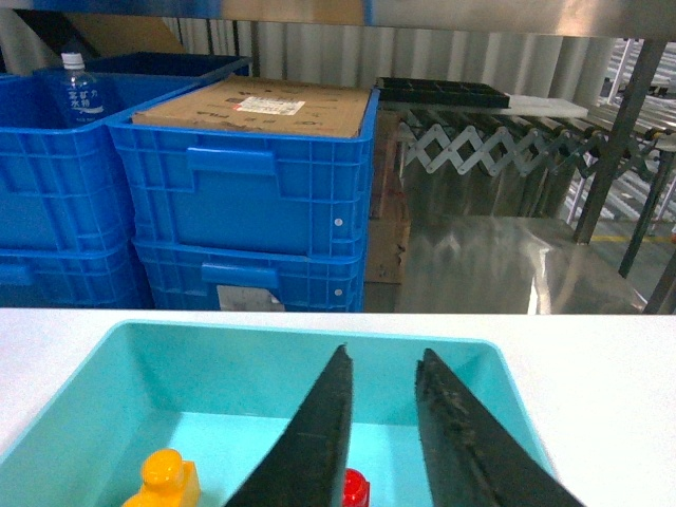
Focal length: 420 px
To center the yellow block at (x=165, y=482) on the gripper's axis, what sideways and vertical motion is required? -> Left 5.0 inches, then down 7.4 inches
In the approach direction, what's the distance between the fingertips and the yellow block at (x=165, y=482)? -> 3.4 inches
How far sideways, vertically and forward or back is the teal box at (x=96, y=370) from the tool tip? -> Left 7.7 inches, then down 6.1 inches, then forward 6.0 inches
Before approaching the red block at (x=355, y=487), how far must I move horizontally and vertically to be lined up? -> Left 0.1 inches, then down 7.1 inches
